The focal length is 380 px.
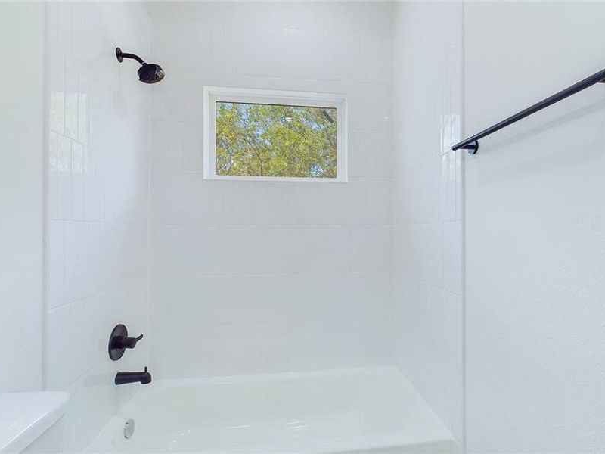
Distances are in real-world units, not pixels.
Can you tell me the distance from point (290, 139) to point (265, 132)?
0.14 m

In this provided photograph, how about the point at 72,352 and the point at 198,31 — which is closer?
the point at 72,352

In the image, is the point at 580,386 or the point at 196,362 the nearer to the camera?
the point at 580,386

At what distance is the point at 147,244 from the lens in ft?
6.55

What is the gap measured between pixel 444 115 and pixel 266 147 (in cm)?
105

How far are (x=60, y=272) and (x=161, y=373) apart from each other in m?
1.03

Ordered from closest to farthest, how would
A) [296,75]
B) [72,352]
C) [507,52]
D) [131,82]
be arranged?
[507,52]
[72,352]
[131,82]
[296,75]

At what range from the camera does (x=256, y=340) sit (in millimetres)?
2083

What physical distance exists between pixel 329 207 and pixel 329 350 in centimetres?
80

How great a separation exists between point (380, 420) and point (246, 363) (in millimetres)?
754

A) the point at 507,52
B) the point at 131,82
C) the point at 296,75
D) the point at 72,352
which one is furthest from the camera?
the point at 296,75

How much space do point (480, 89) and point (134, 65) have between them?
1500 millimetres

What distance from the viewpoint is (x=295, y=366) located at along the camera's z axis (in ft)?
6.90

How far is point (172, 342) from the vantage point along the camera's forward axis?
2.04 meters

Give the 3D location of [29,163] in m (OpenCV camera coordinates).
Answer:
(-0.72, -0.17, 1.07)

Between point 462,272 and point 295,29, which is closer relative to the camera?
point 462,272

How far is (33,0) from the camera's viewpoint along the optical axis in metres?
1.09

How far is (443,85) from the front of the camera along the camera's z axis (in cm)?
145

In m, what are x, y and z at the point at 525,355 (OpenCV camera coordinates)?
(0.59, 0.34, 0.95)

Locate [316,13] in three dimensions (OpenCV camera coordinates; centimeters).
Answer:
(8, -118, 210)

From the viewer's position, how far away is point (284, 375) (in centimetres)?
207

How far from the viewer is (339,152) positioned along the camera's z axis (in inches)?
86.5

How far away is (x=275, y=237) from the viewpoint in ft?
6.83
